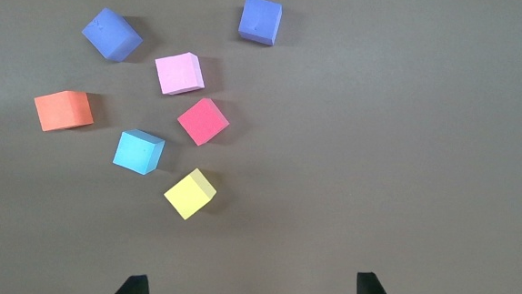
Q1. Suppose the wrist-camera picture is spun 180 degrees. Of the yellow matte foam cube at 193,191 or the blue cube at 107,32, which ends up closer to the image's top?
A1. the yellow matte foam cube

Q2. In a Cartesian frame with y pointing up over the image, would subtracting the y of the yellow matte foam cube at 193,191 from the y of the pink cube at 178,72 give a negative or positive number?
A2. positive

Q3. If you number the objects in this photo along a horizontal line so that the blue cube at 107,32 gets a larger number than the yellow matte foam cube at 193,191, do you start counting from the right or left?
A3. right

Q4. If the blue cube at 107,32 were pushed sideways toward the image's nearest edge, would it go left or right?
A4. left

